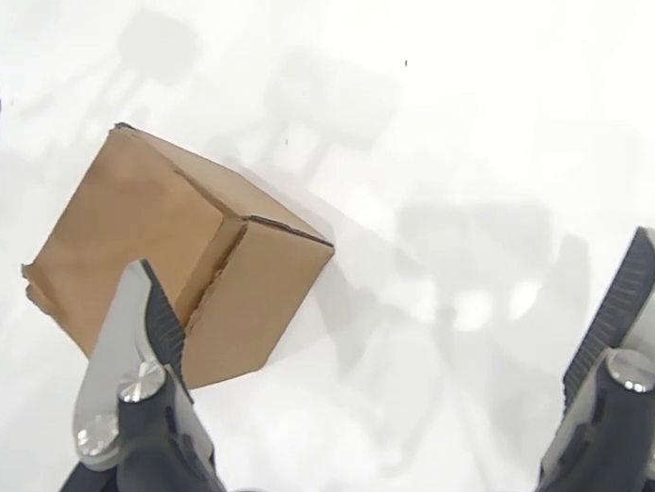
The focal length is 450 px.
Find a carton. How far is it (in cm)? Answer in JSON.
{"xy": [168, 255], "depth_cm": 15.8}
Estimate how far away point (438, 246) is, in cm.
22.0
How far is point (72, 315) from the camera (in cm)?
16.6
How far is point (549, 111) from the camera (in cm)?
21.4
